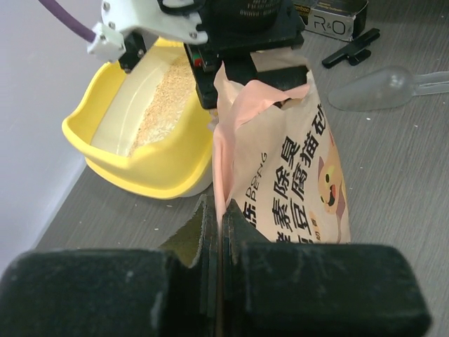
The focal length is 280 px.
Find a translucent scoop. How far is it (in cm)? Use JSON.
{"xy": [387, 88], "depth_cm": 39.0}
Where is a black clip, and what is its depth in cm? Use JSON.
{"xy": [354, 52], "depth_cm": 45.3}
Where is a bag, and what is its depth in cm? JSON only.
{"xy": [276, 159], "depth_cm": 19.4}
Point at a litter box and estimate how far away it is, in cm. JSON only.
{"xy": [170, 168], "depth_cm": 37.4}
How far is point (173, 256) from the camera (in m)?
0.035
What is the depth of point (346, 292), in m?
0.031
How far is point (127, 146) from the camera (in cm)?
58.4
